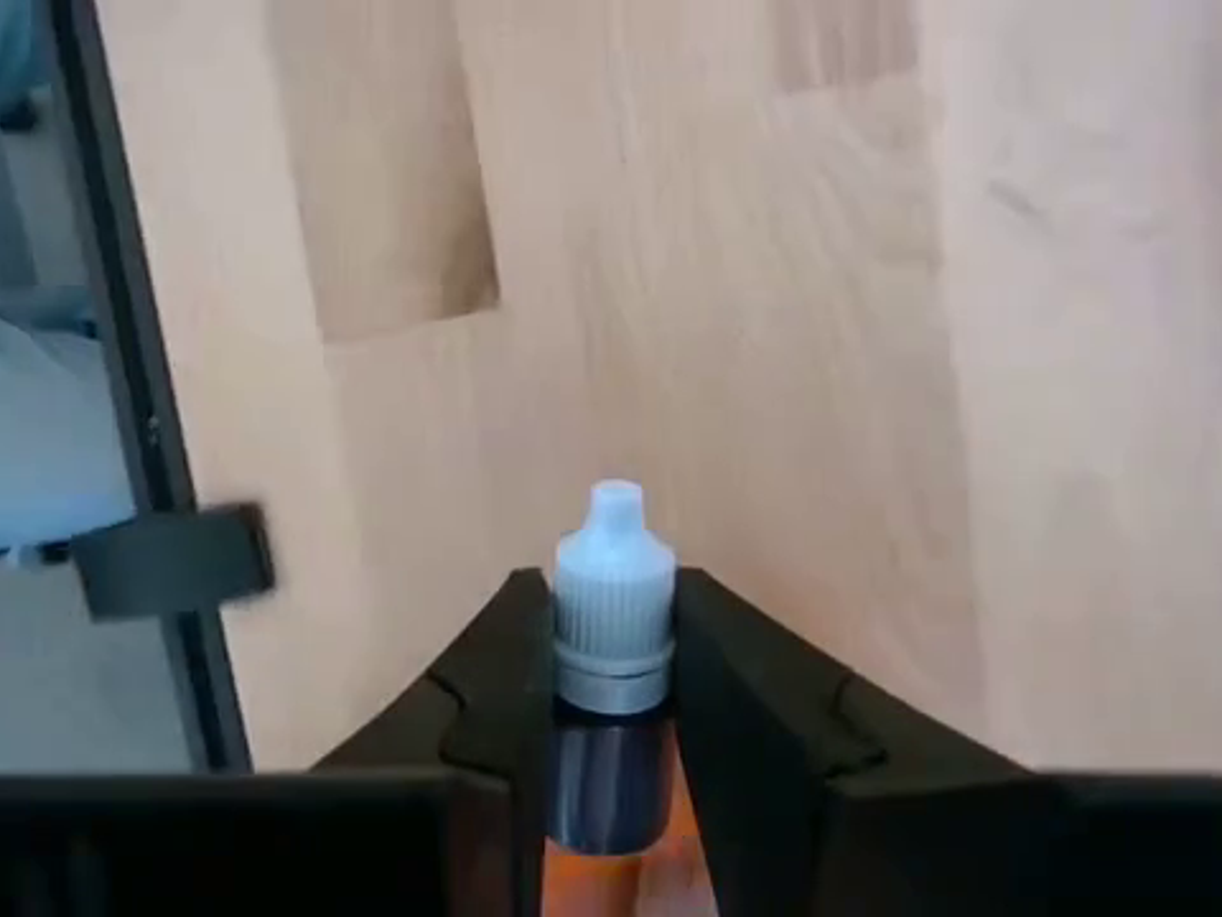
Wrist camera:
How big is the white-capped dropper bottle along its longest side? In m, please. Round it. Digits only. 0.03
